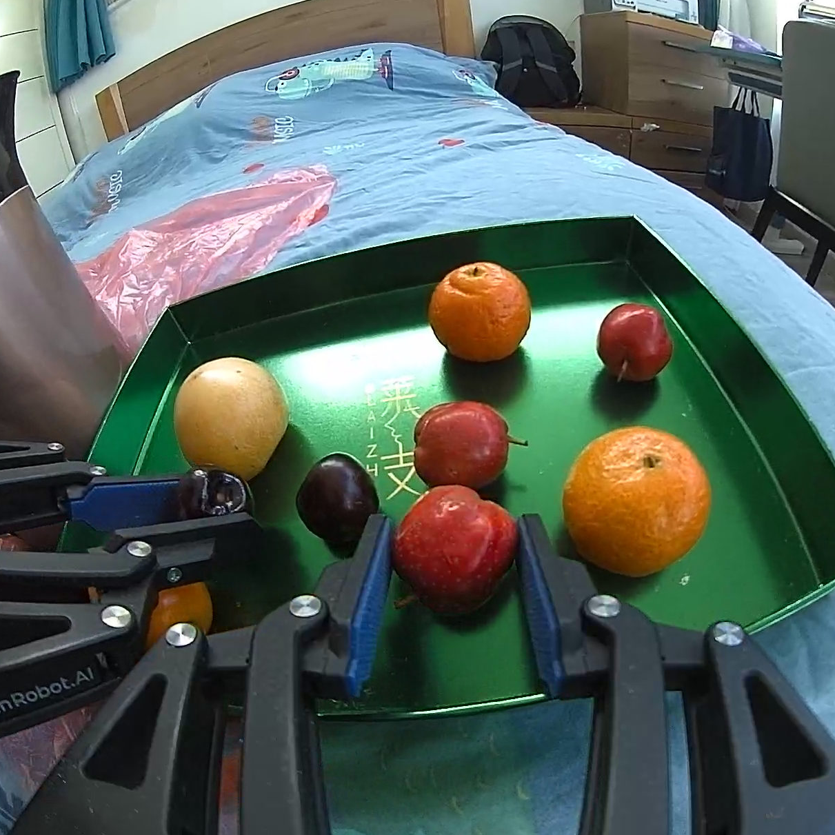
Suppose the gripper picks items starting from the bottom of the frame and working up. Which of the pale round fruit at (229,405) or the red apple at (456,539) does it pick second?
the pale round fruit
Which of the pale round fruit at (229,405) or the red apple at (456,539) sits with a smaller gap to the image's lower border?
the red apple
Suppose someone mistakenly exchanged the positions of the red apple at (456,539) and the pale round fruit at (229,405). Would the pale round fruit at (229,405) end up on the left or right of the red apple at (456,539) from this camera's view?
right
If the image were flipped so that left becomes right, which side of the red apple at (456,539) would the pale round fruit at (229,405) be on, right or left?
right
